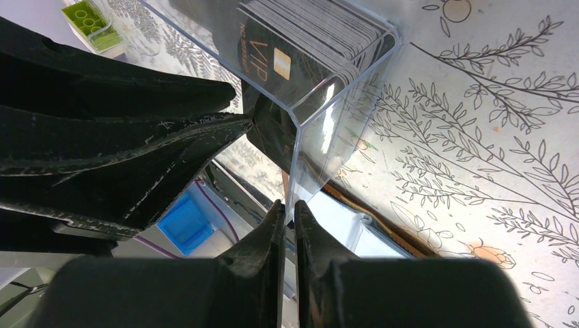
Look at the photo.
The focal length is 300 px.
the spot at pixel <46, 200> depth:
9 cm
farther from lens, the spot at pixel <545, 57> or the spot at pixel <384, 153>:
the spot at pixel <384, 153>
the spot at pixel <466, 67>–the spot at pixel <545, 57> distance:
2 cm
closer one (the spot at pixel <137, 27>, the spot at pixel <0, 112>):
the spot at pixel <0, 112>
estimated depth of the spot at pixel <400, 55>:
12 cm
measured depth of the spot at pixel <466, 67>:
10 cm
